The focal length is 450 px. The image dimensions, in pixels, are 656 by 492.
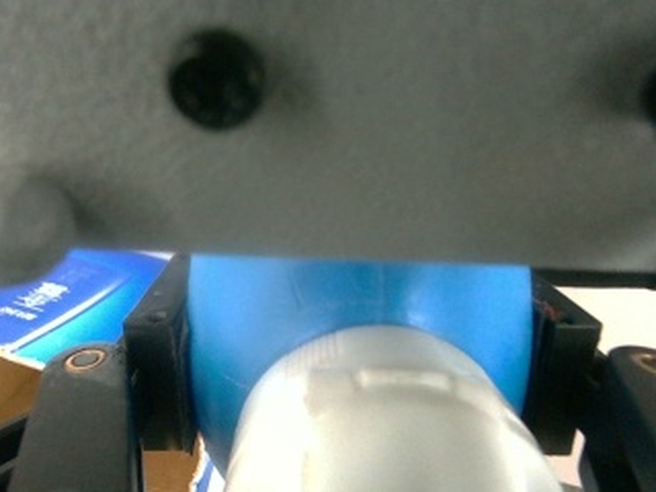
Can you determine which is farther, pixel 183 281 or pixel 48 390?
pixel 183 281

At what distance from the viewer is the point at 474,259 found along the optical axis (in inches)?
1.93

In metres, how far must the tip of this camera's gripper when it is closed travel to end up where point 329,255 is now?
0.066

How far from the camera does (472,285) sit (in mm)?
68

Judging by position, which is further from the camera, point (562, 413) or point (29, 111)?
point (562, 413)

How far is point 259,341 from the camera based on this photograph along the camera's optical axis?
0.217 ft

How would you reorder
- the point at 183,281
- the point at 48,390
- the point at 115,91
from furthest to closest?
the point at 183,281 > the point at 48,390 > the point at 115,91

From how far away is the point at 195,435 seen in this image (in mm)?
78

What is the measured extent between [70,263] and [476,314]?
316 mm

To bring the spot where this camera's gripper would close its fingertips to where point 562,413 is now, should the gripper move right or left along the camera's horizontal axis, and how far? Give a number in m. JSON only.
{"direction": "right", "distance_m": 0.039}

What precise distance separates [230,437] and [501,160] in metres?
0.058

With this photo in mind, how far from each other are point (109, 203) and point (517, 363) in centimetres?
6.5

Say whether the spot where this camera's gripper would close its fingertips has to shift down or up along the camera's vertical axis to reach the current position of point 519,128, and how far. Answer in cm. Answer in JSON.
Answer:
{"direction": "up", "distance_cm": 1.8}

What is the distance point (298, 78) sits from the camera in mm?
42

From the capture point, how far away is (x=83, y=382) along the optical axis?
62mm

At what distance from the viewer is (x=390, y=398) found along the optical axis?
5.2 centimetres

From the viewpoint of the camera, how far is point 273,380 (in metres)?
0.060

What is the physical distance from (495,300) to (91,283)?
28.6cm

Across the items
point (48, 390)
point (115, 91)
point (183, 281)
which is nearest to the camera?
point (115, 91)

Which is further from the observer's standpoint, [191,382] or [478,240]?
[191,382]

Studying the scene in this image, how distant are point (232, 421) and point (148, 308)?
0.079ft

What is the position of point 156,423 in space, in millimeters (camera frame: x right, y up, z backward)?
(-30, -31, -74)

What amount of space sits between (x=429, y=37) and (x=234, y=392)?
0.181 ft

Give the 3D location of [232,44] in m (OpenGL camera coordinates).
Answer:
(-0.009, 0.019, -0.042)

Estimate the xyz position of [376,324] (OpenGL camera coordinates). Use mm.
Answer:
(7, -11, -64)

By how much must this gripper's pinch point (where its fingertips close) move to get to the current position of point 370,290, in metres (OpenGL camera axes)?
(0.005, 0.001, 0.049)

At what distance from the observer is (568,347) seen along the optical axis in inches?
2.96
